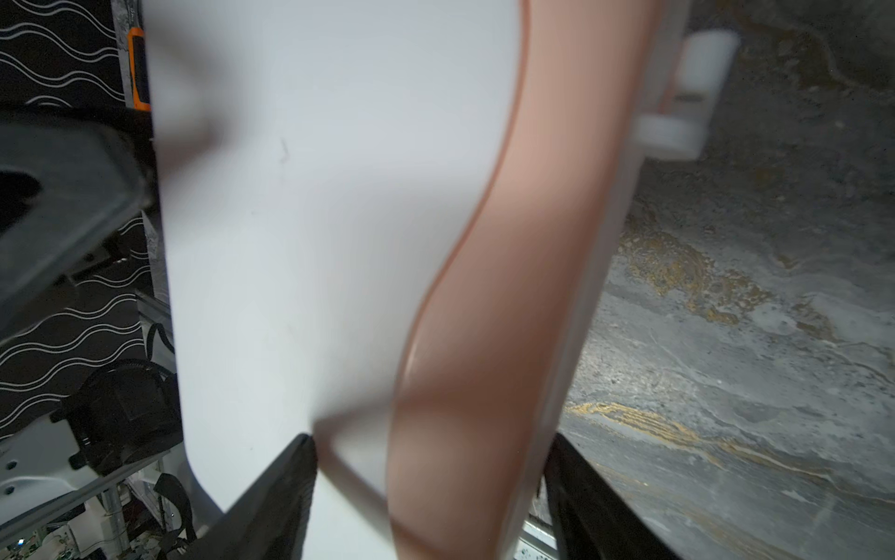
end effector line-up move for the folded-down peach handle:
right 22mm, up 89mm
